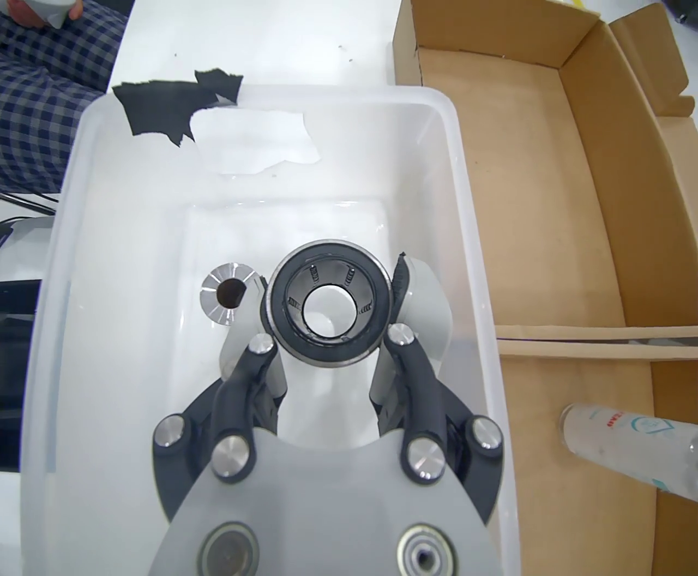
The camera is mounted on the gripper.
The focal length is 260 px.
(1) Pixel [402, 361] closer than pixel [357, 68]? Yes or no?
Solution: yes
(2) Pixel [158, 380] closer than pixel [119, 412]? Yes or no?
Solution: no
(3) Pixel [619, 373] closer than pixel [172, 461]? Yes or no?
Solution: no
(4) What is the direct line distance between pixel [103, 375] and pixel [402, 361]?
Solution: They're about 15.5 centimetres apart.
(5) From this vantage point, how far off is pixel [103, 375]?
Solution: I'd say 13.0 centimetres.
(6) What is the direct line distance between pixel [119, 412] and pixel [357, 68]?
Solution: Approximately 35.3 centimetres.
